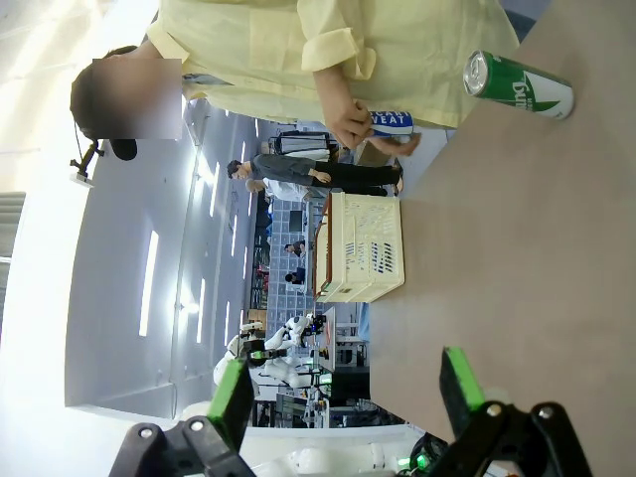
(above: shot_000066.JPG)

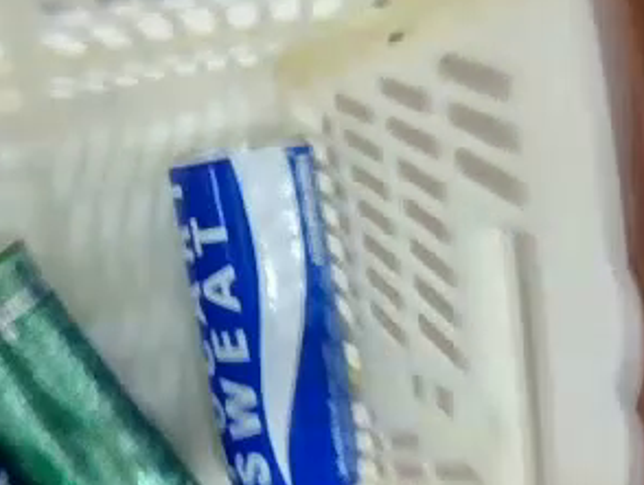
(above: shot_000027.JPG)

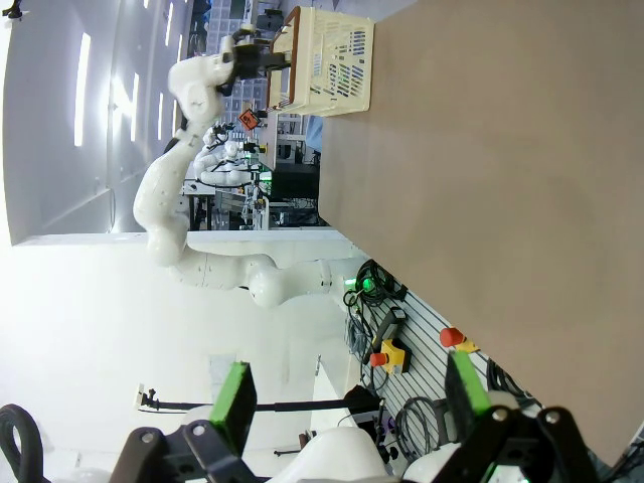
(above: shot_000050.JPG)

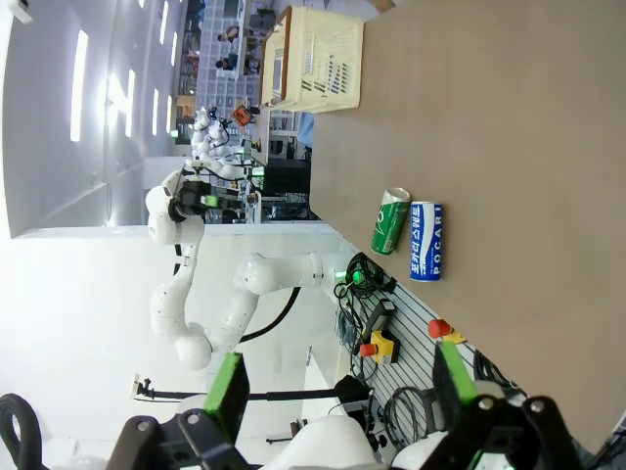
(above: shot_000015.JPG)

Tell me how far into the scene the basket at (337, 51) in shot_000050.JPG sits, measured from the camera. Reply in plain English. 31.4 inches from the camera.
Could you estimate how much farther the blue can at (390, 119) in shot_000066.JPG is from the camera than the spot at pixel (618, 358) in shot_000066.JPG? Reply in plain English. 14.9 inches, approximately.
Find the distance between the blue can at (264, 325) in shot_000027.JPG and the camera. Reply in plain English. Depth: 10.5 inches.
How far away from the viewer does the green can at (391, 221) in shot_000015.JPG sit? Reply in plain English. 26.7 inches.
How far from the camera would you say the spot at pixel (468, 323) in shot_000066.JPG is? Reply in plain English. Maybe 22.9 inches.
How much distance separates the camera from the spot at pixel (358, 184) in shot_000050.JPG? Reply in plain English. Depth: 37.8 inches.
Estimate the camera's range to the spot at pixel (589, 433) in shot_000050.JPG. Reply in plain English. Looks like 12.1 inches.
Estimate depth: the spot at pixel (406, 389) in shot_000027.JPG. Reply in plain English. Depth: 10.1 inches.
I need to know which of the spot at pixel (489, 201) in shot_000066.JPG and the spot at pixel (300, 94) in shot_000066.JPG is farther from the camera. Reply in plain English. I think the spot at pixel (300, 94) in shot_000066.JPG.
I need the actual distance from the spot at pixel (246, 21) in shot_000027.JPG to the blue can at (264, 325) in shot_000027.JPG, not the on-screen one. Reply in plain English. Close to 4.1 inches.
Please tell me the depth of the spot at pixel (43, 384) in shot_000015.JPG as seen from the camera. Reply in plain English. Roughly 71.5 inches from the viewpoint.
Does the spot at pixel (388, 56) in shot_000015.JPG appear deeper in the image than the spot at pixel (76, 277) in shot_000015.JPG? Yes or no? no
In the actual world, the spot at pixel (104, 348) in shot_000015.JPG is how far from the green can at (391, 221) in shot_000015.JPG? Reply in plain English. ~79.1 inches
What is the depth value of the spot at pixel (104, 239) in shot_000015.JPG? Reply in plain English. Estimated at 69.1 inches.
